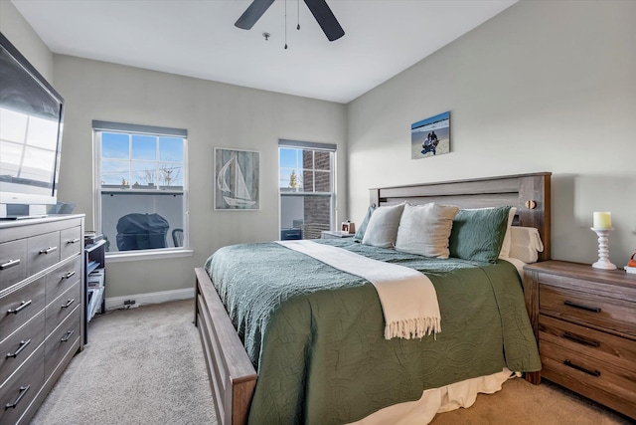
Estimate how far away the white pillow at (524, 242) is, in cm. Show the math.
Opposite edges: (526, 226), (526, 263)
Real size ~ 25.9 cm
Apparent size = 263 - 226 = 37 px
Focal length ~ 310 px
Depth = focal length * real size / apparent size = 310 * 25.9 / 37 = 217.0 cm
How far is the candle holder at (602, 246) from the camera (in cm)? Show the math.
Opposite edges: (603, 229), (604, 270)
Real size ~ 24.7 cm
Apparent size = sqrt((604 - 603)**2 + (270 - 229)**2) = 41 px
Depth = focal length * real size / apparent size = 310 * 24.7 / 41 = 186.8 cm
